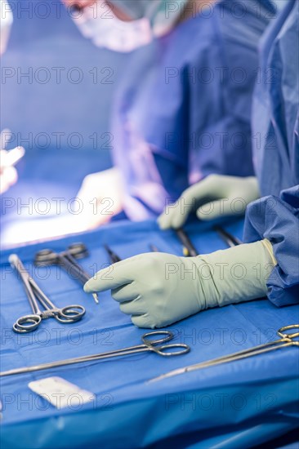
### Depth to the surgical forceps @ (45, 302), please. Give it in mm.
1157 mm from the camera.

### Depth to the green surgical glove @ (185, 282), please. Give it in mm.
1104 mm from the camera.

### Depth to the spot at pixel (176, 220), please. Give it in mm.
1369 mm from the camera.

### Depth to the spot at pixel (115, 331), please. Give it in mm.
1087 mm from the camera.

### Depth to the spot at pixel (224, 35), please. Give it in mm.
1473 mm from the camera.

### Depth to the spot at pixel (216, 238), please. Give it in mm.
1360 mm from the camera.

